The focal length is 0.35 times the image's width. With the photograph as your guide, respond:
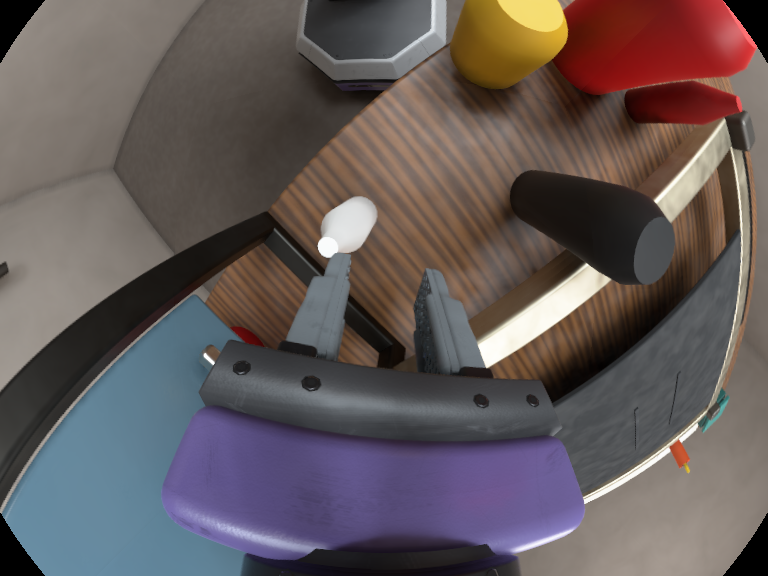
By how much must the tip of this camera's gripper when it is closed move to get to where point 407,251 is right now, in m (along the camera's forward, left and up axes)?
(0.175, -0.029, 0.042)

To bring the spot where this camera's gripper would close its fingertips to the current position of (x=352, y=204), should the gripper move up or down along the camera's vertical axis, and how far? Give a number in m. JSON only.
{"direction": "up", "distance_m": 0.078}

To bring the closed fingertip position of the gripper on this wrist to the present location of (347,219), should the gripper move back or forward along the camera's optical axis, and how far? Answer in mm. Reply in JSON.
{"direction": "forward", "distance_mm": 69}

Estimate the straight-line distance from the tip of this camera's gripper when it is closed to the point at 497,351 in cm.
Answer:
17.2

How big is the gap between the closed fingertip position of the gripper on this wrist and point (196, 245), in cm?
17.3

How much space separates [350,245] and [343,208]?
0.04 meters

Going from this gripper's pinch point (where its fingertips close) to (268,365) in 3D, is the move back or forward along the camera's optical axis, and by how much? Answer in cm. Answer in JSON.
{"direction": "back", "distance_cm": 9.4}

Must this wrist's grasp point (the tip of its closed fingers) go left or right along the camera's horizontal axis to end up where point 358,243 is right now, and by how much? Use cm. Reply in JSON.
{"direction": "left", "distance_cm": 2.3}

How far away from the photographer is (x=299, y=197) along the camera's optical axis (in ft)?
1.01

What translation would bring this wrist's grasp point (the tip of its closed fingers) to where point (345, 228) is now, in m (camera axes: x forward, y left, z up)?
(0.062, 0.032, 0.046)

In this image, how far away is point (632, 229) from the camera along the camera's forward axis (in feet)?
0.34

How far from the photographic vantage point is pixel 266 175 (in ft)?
3.31

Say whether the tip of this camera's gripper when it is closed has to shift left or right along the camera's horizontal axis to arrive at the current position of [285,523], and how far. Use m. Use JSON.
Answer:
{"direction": "left", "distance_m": 0.016}

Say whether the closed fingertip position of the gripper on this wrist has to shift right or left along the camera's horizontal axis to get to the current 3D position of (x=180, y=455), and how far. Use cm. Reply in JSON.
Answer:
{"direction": "left", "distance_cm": 3.9}

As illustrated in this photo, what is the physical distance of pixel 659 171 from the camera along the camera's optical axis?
0.17m

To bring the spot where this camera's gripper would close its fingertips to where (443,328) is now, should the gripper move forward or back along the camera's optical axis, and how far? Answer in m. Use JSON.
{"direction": "back", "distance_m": 0.050}

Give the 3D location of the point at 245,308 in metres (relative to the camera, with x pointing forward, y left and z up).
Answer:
(0.395, 0.225, -0.033)

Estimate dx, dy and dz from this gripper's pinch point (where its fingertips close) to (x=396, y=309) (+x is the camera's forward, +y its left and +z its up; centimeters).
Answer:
(21.4, -1.7, -3.3)

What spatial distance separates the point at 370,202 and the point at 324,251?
124mm

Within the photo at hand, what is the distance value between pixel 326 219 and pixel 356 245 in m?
0.04
